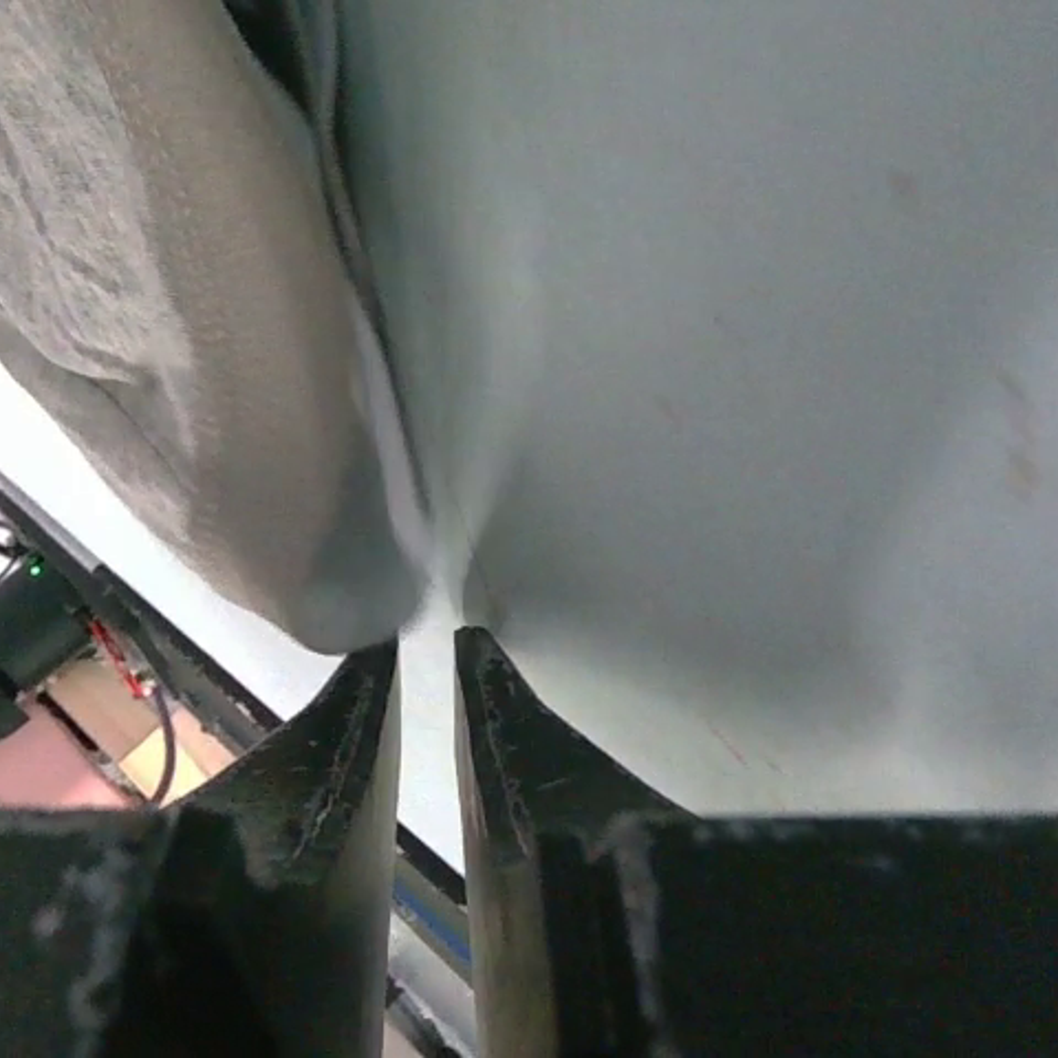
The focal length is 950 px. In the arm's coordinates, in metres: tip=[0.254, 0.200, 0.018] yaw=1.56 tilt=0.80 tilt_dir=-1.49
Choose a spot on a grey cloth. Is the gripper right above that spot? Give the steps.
Grey cloth: pixel (69, 159)
Going straight down, the gripper lands at: (455, 618)
Gap right in the picture ~ -0.051 m
Gap up in the picture ~ 0.065 m
Picture right, in the arm's axes = (cos(yaw), sin(yaw)) = (cos(1.56), sin(1.56)) = (0.011, 1.000)
Picture up, in the arm's axes = (-sin(yaw), cos(yaw)) = (-1.000, 0.011)
Move = gap right * picture right + gap up * picture up = -0.051 * (0.011, 1.000) + 0.065 * (-1.000, 0.011) = (-0.066, -0.050) m
New position = tip + move = (0.254, 0.200) + (-0.066, -0.050) = (0.188, 0.150) m
Distance to move = sqrt((-0.066)**2 + (-0.050)**2) = 0.083 m
Lined up (within 0.02 m)? 0.083 >= 0.02, so no
